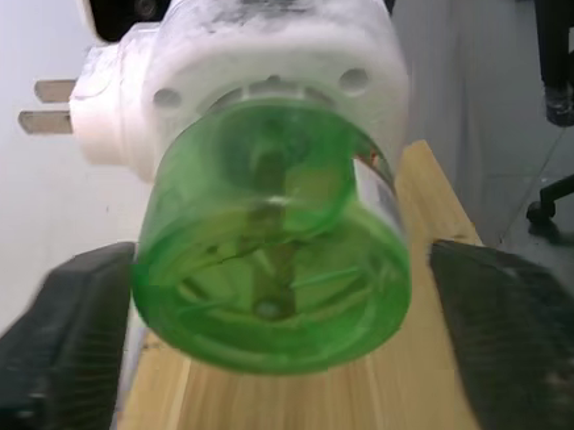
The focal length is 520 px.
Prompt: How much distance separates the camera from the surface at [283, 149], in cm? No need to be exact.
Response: It's roughly 9 cm from the lens.

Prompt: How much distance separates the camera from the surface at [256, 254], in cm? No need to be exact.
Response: It's roughly 8 cm from the lens.

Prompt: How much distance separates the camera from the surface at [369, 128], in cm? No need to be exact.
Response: It's roughly 10 cm from the lens.

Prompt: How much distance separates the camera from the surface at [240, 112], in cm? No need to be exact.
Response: It's roughly 9 cm from the lens.

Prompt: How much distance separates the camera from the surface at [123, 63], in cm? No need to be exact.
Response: It's roughly 11 cm from the lens.

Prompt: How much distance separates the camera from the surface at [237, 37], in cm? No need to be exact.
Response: It's roughly 9 cm from the lens.

